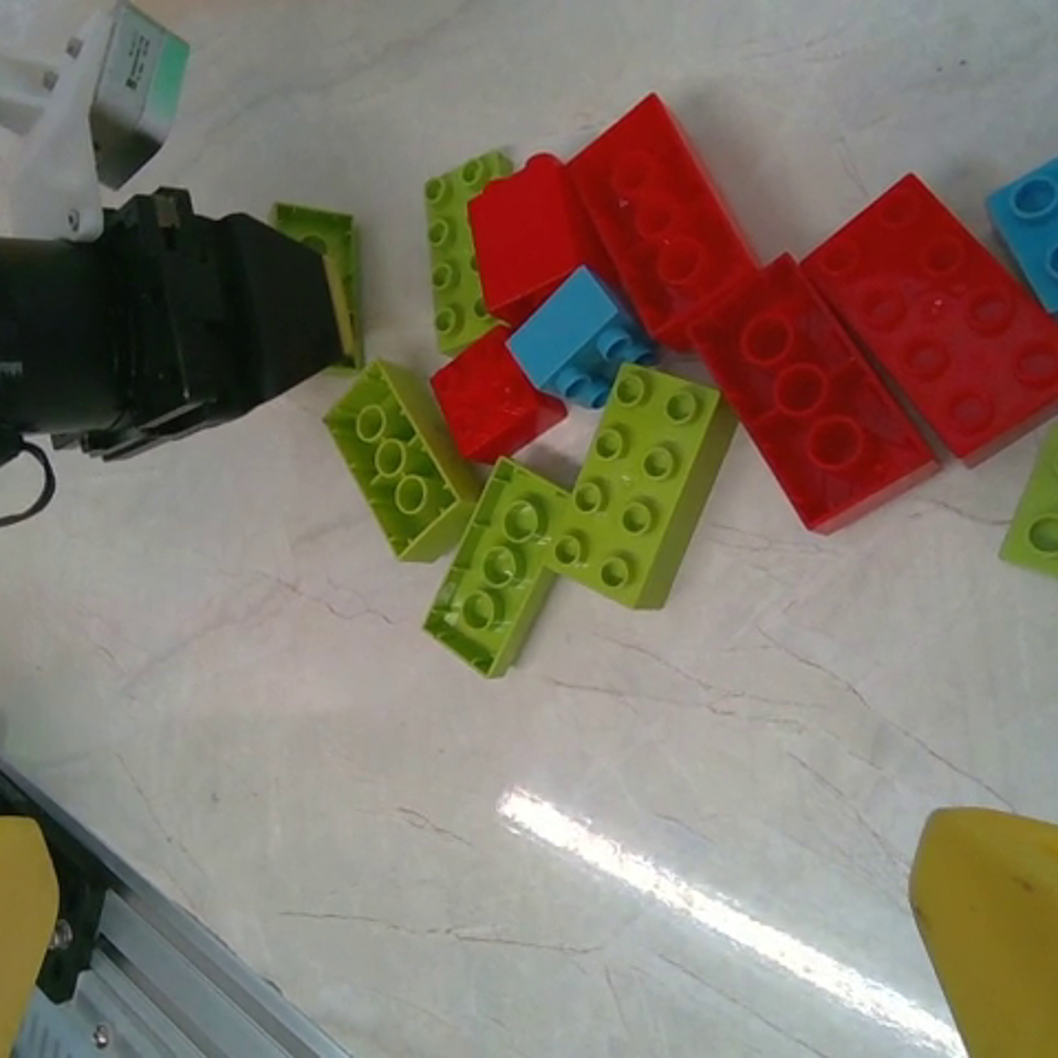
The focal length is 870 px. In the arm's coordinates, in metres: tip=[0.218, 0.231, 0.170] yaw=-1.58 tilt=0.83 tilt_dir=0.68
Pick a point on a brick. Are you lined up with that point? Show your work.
Brick: pixel (338, 232)
Where the gripper would land, going straight down: (831, 737)
Gap right in the picture ≈ -0.166 m
Gap up in the picture ≈ 0.186 m
Picture right, in the arm's axes = (cos(yaw), sin(yaw)) = (cos(-1.58), sin(-1.58)) = (-0.009, -1.000)
Picture up, in the arm's axes = (-sin(yaw), cos(yaw)) = (1.000, -0.009)
Move = gap right * picture right + gap up * picture up = -0.166 * (-0.009, -1.000) + 0.186 * (1.000, -0.009) = (0.187, 0.164) m
New position = tip + move = (0.218, 0.231) + (0.187, 0.164) = (0.405, 0.395) m
Distance to move = sqrt(0.187^2 + 0.164^2) = 0.249 m
Lined up (within 0.02 m)? 0.249 >= 0.02, so no
